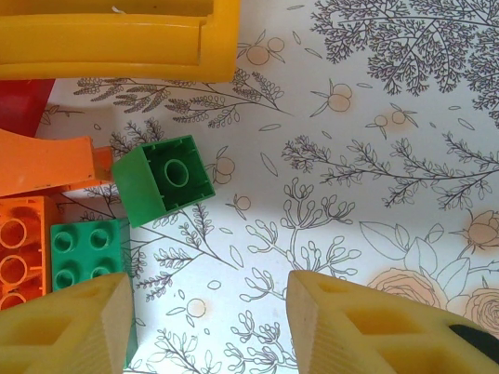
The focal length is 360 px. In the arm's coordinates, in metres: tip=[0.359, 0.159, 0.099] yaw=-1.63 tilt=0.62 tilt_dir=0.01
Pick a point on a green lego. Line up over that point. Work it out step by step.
Green lego: pixel (160, 178)
Going straight down, the gripper lands at: (217, 254)
Gap right in the picture ≈ -0.024 m
Gap up in the picture ≈ 0.036 m
Picture right, in the arm's axes = (cos(yaw), sin(yaw)) = (cos(-1.63), sin(-1.63)) = (-0.059, -0.998)
Picture up, in the arm's axes = (-sin(yaw), cos(yaw)) = (0.998, -0.059)
Move = gap right × picture right + gap up × picture up = -0.024 × (-0.059, -0.998) + 0.036 × (0.998, -0.059) = (0.037, 0.022) m
New position = tip + move = (0.359, 0.159) + (0.037, 0.022) = (0.396, 0.181) m
Length of the move = √(0.037² + 0.022²) = 0.043 m
Lined up before the move (within 0.02 m)? 0.043 ≥ 0.02, so no
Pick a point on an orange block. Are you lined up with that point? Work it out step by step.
Orange block: pixel (13, 225)
Going straight down, the gripper lands at: (217, 254)
Gap right in the picture ≈ -0.093 m
Gap up in the picture ≈ 0.017 m
Picture right, in the arm's axes = (cos(yaw), sin(yaw)) = (cos(-1.63), sin(-1.63)) = (-0.059, -0.998)
Picture up, in the arm's axes = (-sin(yaw), cos(yaw)) = (0.998, -0.059)
Move = gap right × picture right + gap up × picture up = -0.093 × (-0.059, -0.998) + 0.017 × (0.998, -0.059) = (0.022, 0.092) m
New position = tip + move = (0.359, 0.159) + (0.022, 0.092) = (0.381, 0.251) m
Length of the move = √(0.022² + 0.092²) = 0.095 m
Lined up (within 0.02 m)? 0.095 ≥ 0.02, so no
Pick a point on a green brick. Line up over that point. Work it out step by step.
Green brick: pixel (87, 250)
Going straight down, the gripper lands at: (217, 254)
Gap right in the picture ≈ -0.056 m
Gap up in the picture ≈ 0.005 m
Picture right, in the arm's axes = (cos(yaw), sin(yaw)) = (cos(-1.63), sin(-1.63)) = (-0.059, -0.998)
Picture up, in the arm's axes = (-sin(yaw), cos(yaw)) = (0.998, -0.059)
Move = gap right × picture right + gap up × picture up = -0.056 × (-0.059, -0.998) + 0.005 × (0.998, -0.059) = (0.008, 0.056) m
New position = tip + move = (0.359, 0.159) + (0.008, 0.056) = (0.367, 0.215) m
Length of the move = √(0.008² + 0.056²) = 0.057 m
Lined up before the move (within 0.02 m)? 0.057 ≥ 0.02, so no
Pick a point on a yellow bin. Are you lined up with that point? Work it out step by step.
Yellow bin: pixel (32, 4)
Going straight down, the gripper lands at: (217, 254)
Gap right in the picture ≈ -0.096 m
Gap up in the picture ≈ 0.132 m
Picture right, in the arm's axes = (cos(yaw), sin(yaw)) = (cos(-1.63), sin(-1.63)) = (-0.059, -0.998)
Picture up, in the arm's axes = (-sin(yaw), cos(yaw)) = (0.998, -0.059)
Move = gap right × picture right + gap up × picture up = -0.096 × (-0.059, -0.998) + 0.132 × (0.998, -0.059) = (0.137, 0.088) m
New position = tip + move = (0.359, 0.159) + (0.137, 0.088) = (0.496, 0.247) m
Length of the move = √(0.137² + 0.088²) = 0.163 m
Lined up (within 0.02 m)? 0.163 ≥ 0.02, so no
